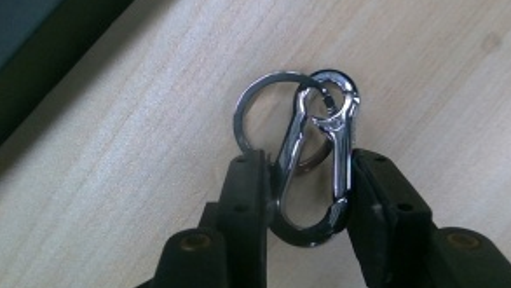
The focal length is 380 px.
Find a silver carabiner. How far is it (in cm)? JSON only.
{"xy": [335, 126], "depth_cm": 9.1}
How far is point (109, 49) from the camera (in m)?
0.107
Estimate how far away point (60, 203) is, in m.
0.111
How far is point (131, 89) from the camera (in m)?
0.109
